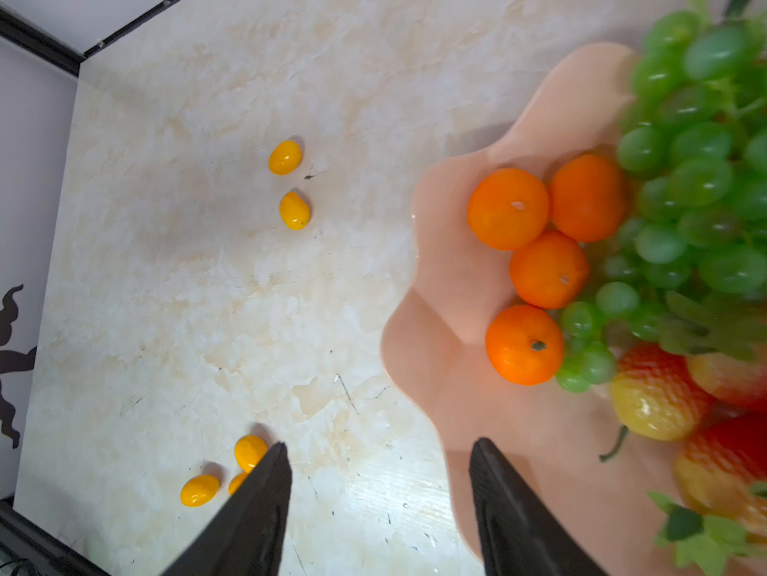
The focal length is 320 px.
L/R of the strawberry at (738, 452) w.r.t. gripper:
right
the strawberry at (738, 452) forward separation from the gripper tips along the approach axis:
0.030 metres
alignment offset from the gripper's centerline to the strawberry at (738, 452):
0.151 metres right, 0.035 metres down
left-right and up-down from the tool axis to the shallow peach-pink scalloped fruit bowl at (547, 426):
0.099 metres right, 0.073 metres down
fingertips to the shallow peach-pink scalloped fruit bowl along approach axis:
0.075 metres
